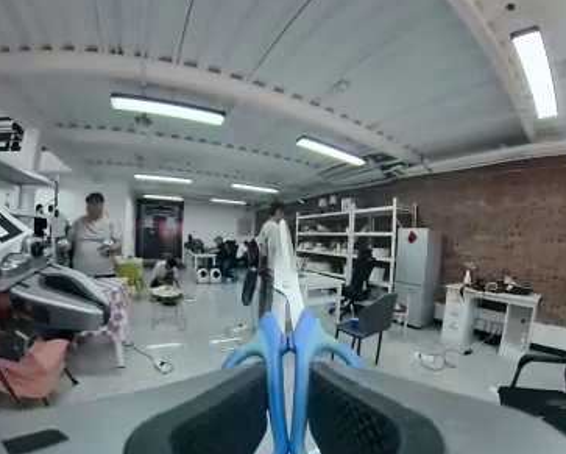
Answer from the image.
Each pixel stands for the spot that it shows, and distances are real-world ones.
(1) How far is pixel (415, 109) from pixel (265, 106)? Use a full sentence.
Solution: The distance from pixel (415, 109) to pixel (265, 106) is 1.95 meters.
(2) Give the depth of pixel (398, 122) relative to the camera. Use a full sentence.
Solution: The distance from the camera to pixel (398, 122) is 3.15 meters.
(3) Which of pixel (415, 109) and pixel (442, 230) is the camera farther from? Use a full sentence.
Solution: Between pixel (415, 109) and pixel (442, 230), the one lying at greater depth is pixel (442, 230).
(4) Camera-to-pixel (356, 320) range? Use a full sentence.
Solution: The distance from the camera to pixel (356, 320) is 2.28 meters.
(5) So how far away from us is pixel (265, 106) in this picture? Use a full sentence.
Solution: The distance from the camera to pixel (265, 106) comes out to 2.74 meters.
(6) Which is the far one, pixel (226, 308) or pixel (136, 342)? Use a full sentence.
Solution: As for pixel (226, 308) and pixel (136, 342), the farther away is pixel (226, 308).
